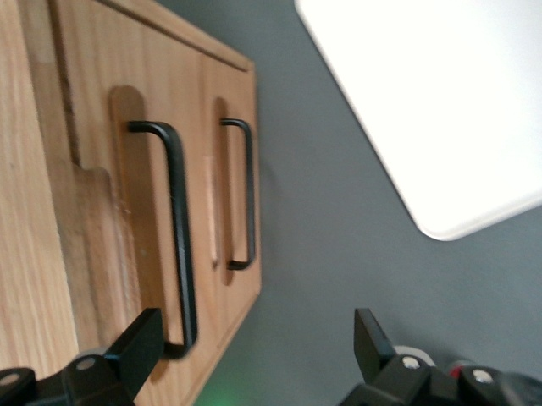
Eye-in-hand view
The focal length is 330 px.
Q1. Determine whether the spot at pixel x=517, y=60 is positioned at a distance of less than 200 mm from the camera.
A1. no

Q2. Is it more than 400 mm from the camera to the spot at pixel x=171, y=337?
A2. no

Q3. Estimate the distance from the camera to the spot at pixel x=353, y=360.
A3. 518 mm.

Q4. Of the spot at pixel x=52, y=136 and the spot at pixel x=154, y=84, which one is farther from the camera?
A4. Farther: the spot at pixel x=154, y=84

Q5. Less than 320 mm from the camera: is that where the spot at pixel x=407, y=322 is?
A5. no

